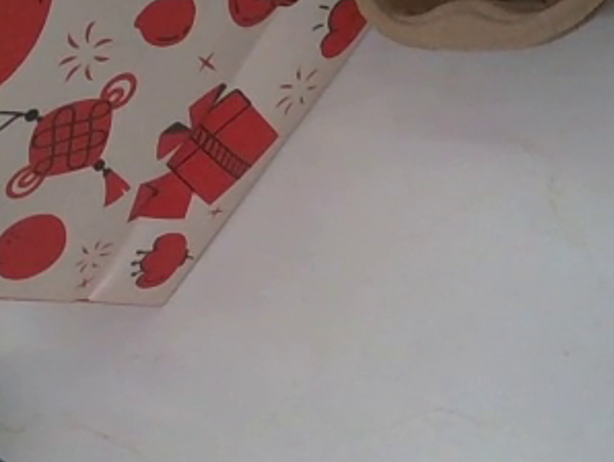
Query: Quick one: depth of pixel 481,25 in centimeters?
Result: About 29.1cm.
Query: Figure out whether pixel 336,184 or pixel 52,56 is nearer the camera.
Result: Pixel 52,56.
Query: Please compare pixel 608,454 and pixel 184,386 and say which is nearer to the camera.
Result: Pixel 608,454.
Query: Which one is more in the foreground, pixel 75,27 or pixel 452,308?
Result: Pixel 75,27.
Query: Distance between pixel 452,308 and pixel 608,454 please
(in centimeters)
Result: About 7.9cm.
